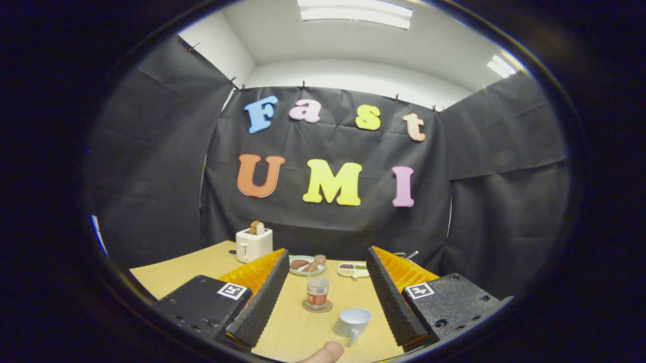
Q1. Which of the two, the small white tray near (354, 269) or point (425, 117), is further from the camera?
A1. point (425, 117)

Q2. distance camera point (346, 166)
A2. approximately 103.2 centimetres

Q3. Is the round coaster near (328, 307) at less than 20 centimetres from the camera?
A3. no

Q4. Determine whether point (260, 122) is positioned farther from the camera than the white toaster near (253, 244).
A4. yes

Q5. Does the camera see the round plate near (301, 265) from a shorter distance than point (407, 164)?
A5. yes

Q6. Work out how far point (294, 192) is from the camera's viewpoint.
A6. approximately 97.2 centimetres

